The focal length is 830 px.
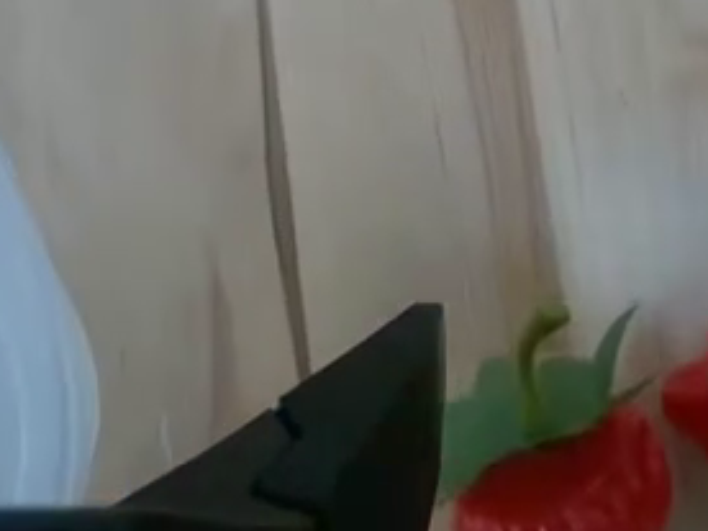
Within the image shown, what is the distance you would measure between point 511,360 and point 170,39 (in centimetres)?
8.1

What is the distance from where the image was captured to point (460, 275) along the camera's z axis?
14.0 cm

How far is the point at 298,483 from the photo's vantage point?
0.065 metres

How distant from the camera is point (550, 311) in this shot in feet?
0.446

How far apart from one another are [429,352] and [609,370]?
5.4cm

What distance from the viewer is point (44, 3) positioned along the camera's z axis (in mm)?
155

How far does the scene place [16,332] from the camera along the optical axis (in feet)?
0.364

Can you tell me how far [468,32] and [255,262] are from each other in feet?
0.177

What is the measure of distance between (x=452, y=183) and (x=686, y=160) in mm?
40

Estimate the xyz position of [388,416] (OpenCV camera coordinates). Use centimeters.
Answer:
(0.3, 1.3, 7.7)

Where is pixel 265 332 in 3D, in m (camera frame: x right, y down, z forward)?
(-0.014, 0.011, 0.145)

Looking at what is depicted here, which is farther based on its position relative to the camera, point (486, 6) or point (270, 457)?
point (486, 6)

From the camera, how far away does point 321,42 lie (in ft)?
0.481

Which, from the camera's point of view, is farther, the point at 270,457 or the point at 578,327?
the point at 578,327

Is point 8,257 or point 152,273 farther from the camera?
point 152,273

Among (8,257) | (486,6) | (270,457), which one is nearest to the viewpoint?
(270,457)

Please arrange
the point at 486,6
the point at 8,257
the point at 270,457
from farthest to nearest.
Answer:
the point at 486,6, the point at 8,257, the point at 270,457

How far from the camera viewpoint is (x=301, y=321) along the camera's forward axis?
144 millimetres

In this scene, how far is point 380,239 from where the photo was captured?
0.143 meters

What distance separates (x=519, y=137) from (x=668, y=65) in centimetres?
2.9

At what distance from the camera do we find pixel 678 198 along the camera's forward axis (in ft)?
0.441

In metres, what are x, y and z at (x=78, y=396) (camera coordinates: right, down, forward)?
(-0.033, 0.016, 0.112)
